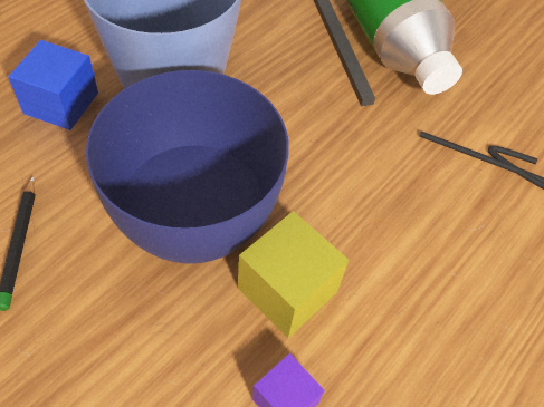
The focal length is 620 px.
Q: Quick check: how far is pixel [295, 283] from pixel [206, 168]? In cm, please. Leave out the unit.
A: 11.9
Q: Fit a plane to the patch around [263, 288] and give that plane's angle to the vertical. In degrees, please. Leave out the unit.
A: 0
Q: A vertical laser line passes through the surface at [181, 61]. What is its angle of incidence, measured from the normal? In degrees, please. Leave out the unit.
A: 81
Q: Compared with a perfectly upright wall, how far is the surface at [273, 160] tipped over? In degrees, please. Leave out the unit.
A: 11
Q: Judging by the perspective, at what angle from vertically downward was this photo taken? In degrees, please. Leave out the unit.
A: 33
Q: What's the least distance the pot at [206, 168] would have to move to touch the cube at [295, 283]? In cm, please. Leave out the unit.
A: 0.7
